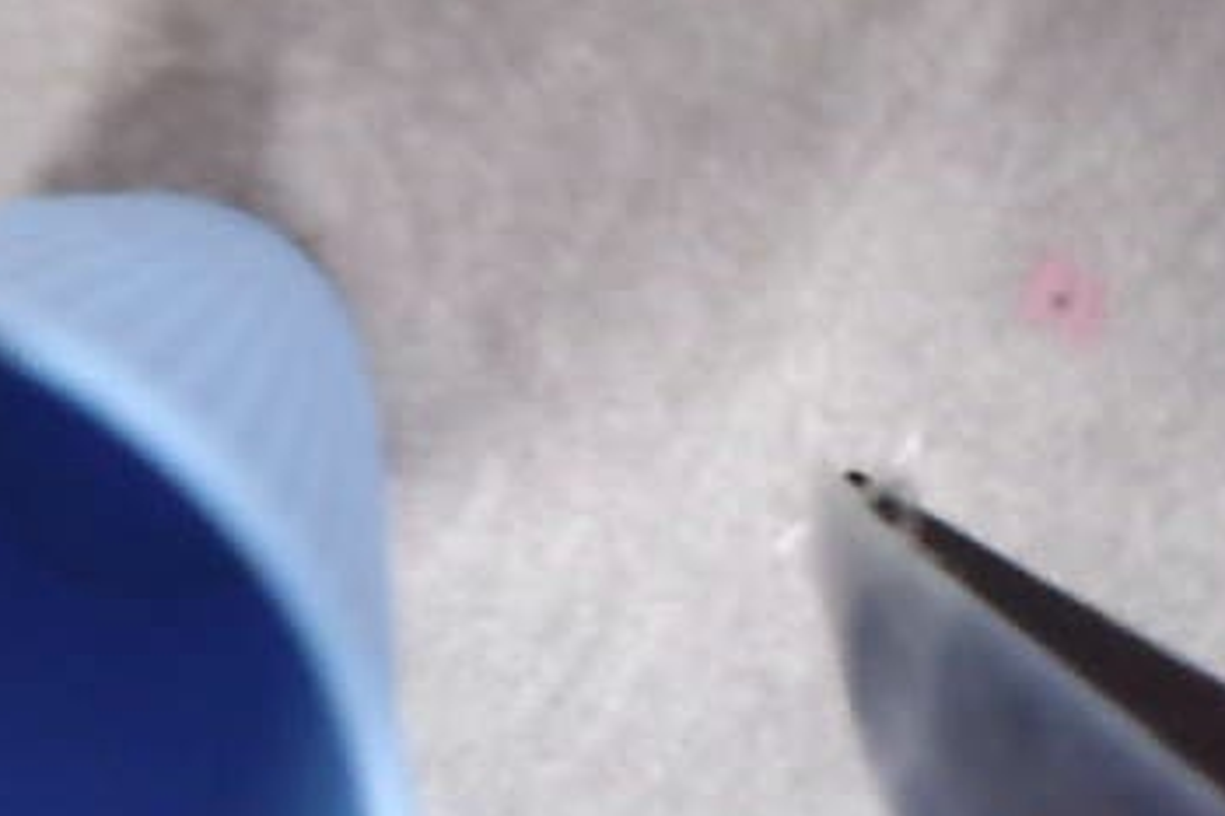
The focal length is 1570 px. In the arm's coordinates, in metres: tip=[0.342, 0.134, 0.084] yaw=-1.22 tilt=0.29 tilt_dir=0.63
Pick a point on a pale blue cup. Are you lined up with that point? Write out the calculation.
Pale blue cup: pixel (145, 800)
Going straight down, the gripper lands at: (400, 506)
Error right in the picture ≈ -0.029 m
Error up in the picture ≈ -0.042 m
Picture right, in the arm's axes = (cos(yaw), sin(yaw)) = (cos(-1.22), sin(-1.22)) = (0.344, -0.939)
Picture up, in the arm's axes = (-sin(yaw), cos(yaw)) = (0.939, 0.344)
Move = error right * picture right + error up * picture up = -0.029 * (0.344, -0.939) + (-0.042) * (0.939, 0.344) = (-0.049, 0.013) m
Target = tip + move = (0.342, 0.134) + (-0.049, 0.013) = (0.293, 0.147) m
Length of the move = sqrt((-0.049)^2 + 0.013^2) = 0.051 m
Lined up (within 0.02 m)? 0.051 >= 0.02, so no
